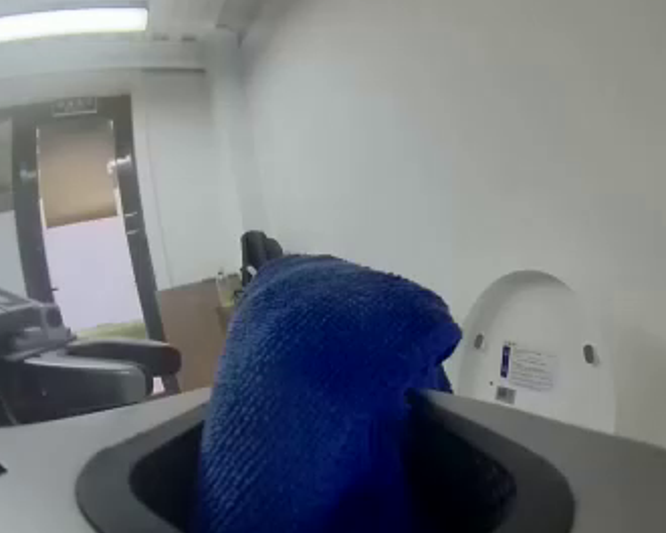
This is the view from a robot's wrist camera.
| more distant: the spot at pixel (91, 71) or the lid seen at (535, 344) | the spot at pixel (91, 71) |
| camera range to the spot at pixel (358, 253) | 1.29 metres |
| relative depth the spot at pixel (67, 152) wrt the spot at pixel (348, 37) | 0.71 metres |
| the lid seen at (535, 344) to the spot at pixel (67, 152) straight line | 2.92 metres |
| range the spot at pixel (93, 247) to the spot at pixel (348, 37) | 2.23 metres |
